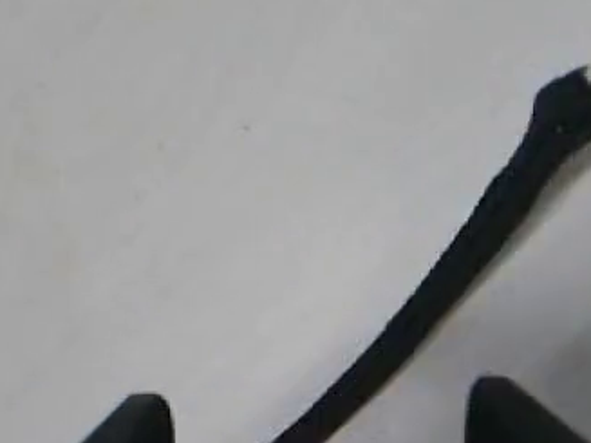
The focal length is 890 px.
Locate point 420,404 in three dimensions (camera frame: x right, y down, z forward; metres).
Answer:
(0.024, 0.035, 0.172)

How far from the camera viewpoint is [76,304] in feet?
0.684

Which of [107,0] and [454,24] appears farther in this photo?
[107,0]

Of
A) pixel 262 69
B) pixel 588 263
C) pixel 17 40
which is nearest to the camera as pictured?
pixel 588 263

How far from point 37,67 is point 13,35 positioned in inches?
0.44

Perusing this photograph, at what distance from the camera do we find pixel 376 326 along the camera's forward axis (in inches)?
6.93

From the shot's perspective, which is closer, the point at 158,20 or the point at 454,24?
the point at 454,24

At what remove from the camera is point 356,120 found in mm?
179

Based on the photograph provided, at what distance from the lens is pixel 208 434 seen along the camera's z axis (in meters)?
0.192

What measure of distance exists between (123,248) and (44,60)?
5.0 centimetres

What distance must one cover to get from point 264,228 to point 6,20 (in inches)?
3.45

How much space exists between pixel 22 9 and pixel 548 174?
5.21 inches

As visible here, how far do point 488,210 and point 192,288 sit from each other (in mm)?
68

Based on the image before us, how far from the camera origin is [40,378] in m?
0.213

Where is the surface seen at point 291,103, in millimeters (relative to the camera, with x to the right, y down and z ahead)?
(-1, -24, 185)

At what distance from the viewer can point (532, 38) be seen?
16.5cm

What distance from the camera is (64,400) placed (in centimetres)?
20.9

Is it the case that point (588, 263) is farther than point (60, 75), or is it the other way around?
point (60, 75)

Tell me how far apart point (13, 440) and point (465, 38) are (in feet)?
0.463

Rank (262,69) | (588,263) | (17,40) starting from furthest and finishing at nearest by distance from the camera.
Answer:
(17,40), (262,69), (588,263)

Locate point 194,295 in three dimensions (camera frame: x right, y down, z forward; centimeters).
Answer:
(-2.2, 1.6, 19.5)

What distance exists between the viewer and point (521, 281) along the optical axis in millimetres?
164

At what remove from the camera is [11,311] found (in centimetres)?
21.7
